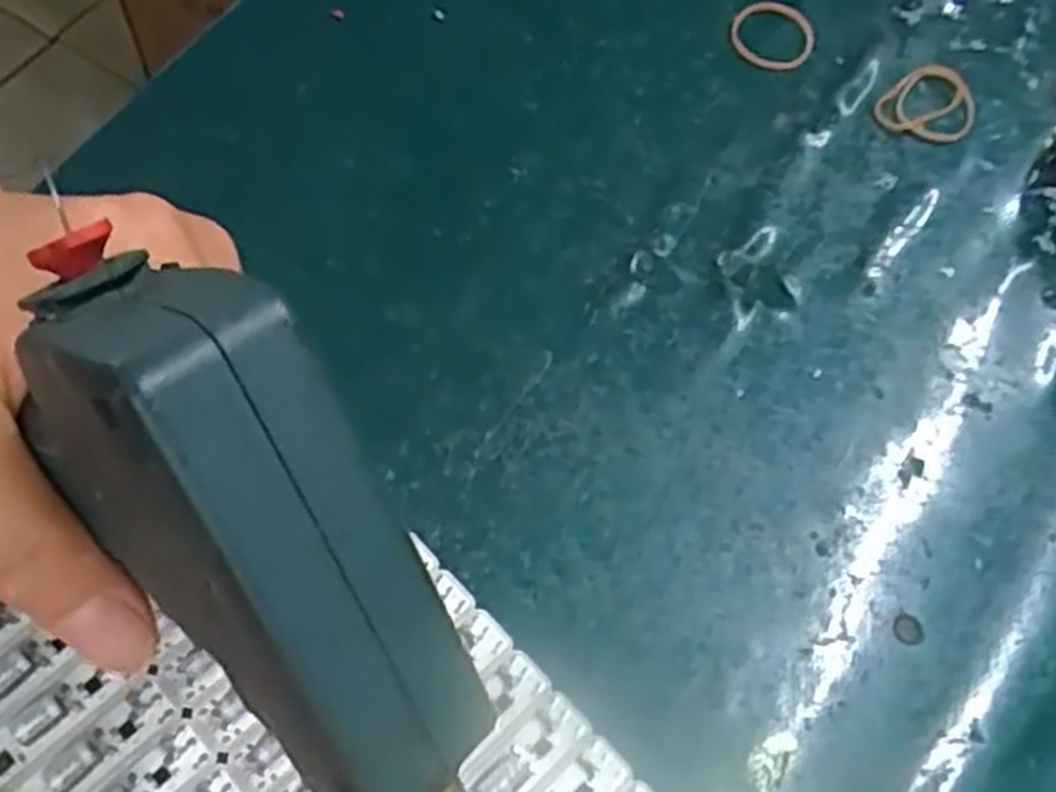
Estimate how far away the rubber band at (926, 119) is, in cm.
34.2
